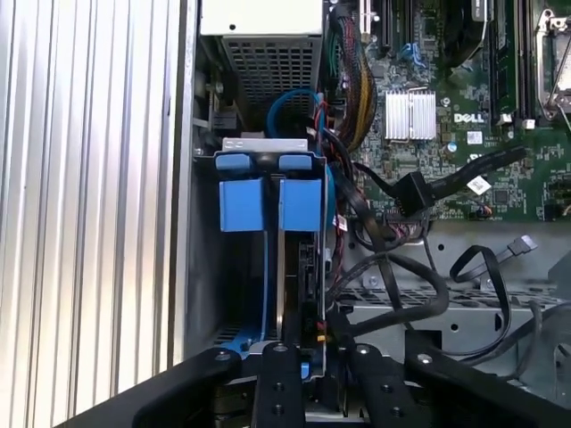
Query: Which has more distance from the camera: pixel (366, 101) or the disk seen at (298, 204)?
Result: pixel (366, 101)
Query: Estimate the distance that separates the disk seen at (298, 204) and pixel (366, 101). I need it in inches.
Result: 4.2 in
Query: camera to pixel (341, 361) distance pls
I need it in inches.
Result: 4.5 in
